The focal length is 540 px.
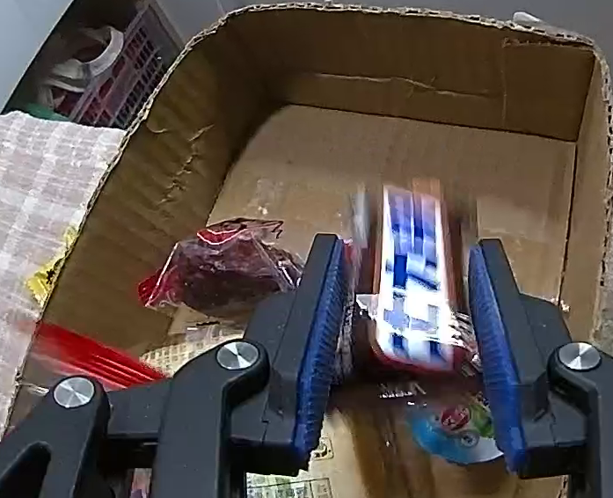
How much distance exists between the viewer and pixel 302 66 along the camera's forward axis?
0.232m

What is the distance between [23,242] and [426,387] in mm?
263

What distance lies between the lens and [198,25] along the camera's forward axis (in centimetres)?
80.3

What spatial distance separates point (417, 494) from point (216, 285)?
0.323ft

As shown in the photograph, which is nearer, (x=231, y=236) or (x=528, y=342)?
(x=528, y=342)

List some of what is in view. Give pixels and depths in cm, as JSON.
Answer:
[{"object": "red date bag", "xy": [223, 274], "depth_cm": 18.8}]

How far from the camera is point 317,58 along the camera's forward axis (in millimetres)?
223

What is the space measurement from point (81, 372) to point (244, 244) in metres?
0.072

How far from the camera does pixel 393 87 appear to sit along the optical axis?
220 mm

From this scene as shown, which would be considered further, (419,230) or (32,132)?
(32,132)

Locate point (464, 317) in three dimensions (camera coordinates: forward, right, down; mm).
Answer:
(106, 31, 14)

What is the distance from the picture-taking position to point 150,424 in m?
0.078

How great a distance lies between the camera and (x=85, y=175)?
0.955 feet

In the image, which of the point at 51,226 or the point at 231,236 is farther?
the point at 51,226

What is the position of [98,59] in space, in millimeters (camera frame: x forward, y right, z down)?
(730, -319, -260)

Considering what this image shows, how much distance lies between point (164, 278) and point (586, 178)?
0.153 metres

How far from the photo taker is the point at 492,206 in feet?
0.672

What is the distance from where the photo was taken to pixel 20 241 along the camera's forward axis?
290mm
